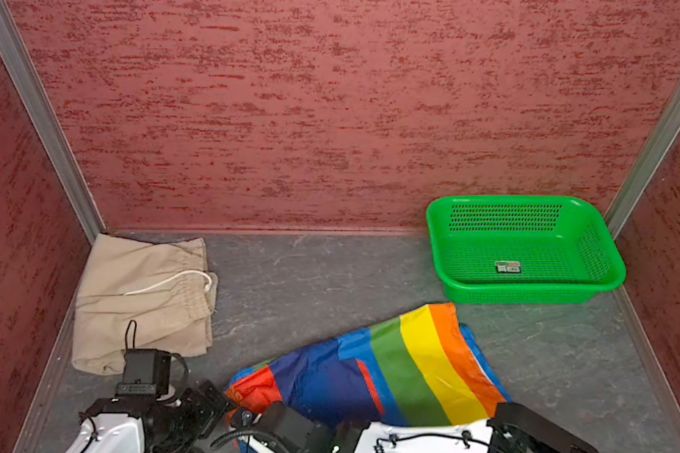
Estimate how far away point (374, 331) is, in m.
1.009
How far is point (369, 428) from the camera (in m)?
0.646
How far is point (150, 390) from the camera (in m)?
0.702
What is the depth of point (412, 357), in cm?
101.1
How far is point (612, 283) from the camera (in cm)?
103.8
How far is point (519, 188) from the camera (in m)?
1.177
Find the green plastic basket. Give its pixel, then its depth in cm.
(553, 251), 121.2 cm
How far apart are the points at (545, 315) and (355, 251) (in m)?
0.430
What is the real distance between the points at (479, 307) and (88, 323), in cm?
79.5
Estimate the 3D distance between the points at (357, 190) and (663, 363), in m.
0.724
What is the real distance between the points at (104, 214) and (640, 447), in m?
1.198
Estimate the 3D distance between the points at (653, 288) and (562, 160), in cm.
33.0
